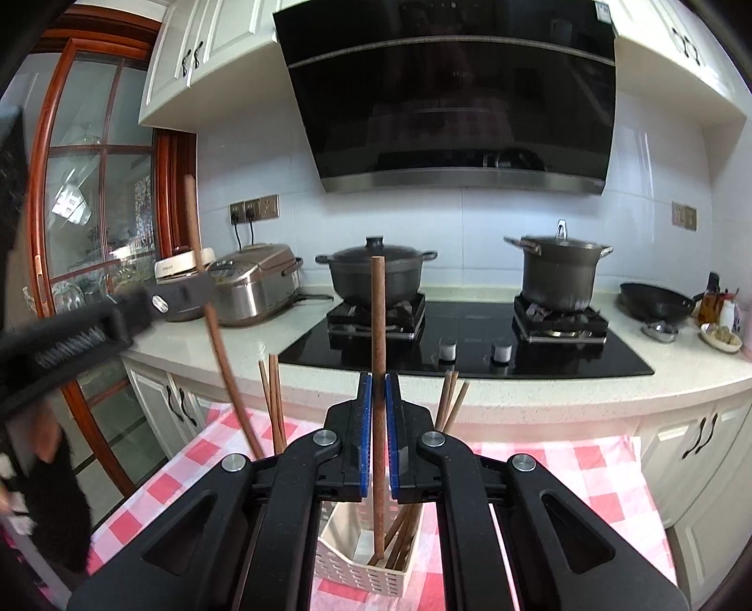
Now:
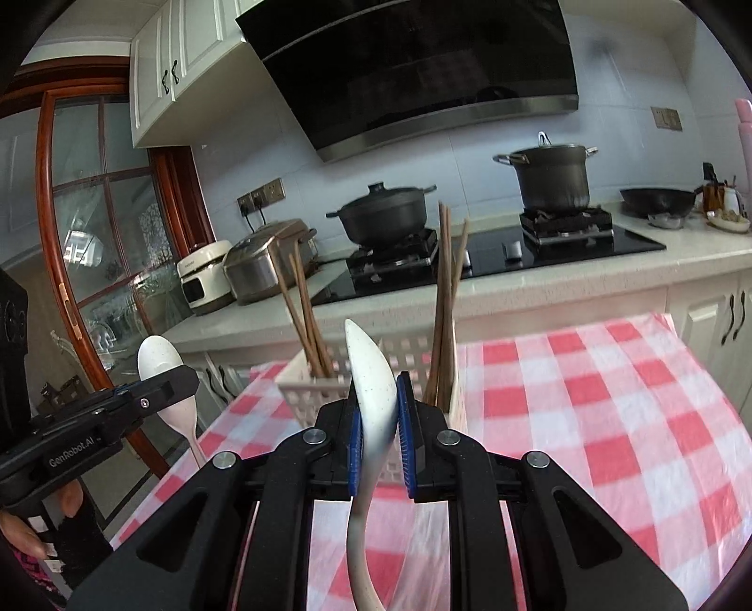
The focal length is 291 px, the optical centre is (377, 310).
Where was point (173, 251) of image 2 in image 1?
[156, 242]
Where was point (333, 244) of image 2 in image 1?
[318, 277]
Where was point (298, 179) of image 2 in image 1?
[296, 201]
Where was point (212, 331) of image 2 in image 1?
[178, 353]
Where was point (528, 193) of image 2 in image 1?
[531, 284]
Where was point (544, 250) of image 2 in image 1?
[531, 346]
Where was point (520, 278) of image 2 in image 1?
[501, 389]
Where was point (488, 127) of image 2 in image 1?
[504, 193]
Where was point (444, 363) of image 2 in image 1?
[410, 518]
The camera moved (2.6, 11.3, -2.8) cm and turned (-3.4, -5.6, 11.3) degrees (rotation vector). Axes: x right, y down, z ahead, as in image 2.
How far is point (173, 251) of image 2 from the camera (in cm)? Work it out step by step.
Same point in image 1: (156, 242)
Lens distortion: too large to triangulate
Depth by eye ≈ 117.5 cm
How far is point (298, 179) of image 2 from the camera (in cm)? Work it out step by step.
Same point in image 1: (296, 201)
Lens distortion: too large to triangulate
Depth by eye ≈ 105.2 cm
